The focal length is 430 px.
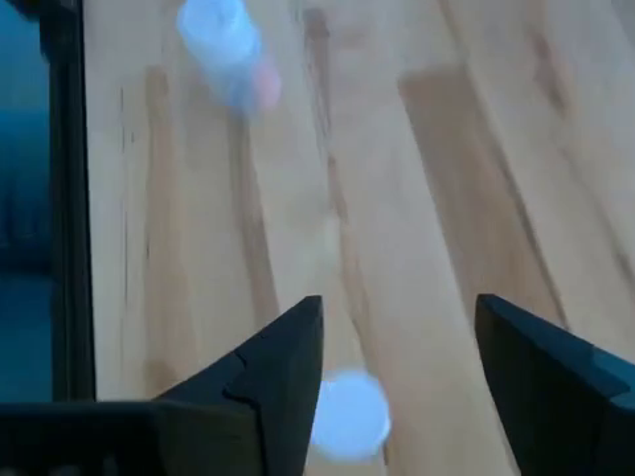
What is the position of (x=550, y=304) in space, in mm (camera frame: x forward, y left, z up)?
(190, -110, -31)

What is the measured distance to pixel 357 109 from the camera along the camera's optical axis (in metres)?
0.24

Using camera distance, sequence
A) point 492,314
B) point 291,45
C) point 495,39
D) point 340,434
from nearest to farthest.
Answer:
point 492,314 → point 340,434 → point 495,39 → point 291,45

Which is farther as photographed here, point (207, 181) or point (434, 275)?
point (207, 181)

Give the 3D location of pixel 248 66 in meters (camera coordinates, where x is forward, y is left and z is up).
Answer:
(0.211, 0.033, 0.083)

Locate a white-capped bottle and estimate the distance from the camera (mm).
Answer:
(351,419), 191 mm

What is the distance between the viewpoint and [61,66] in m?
0.28

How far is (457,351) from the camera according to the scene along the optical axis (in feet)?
0.63

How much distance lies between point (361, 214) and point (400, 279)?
39 millimetres

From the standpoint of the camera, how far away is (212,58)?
0.20m

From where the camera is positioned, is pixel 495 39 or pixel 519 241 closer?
pixel 519 241

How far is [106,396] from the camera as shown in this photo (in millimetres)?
219

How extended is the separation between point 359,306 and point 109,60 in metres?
0.22

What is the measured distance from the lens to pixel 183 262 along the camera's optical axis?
0.23 m

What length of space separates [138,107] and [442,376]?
229 millimetres

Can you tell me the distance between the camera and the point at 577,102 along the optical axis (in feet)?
0.71

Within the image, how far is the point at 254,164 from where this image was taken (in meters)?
0.24

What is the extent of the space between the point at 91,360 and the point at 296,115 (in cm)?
16.6
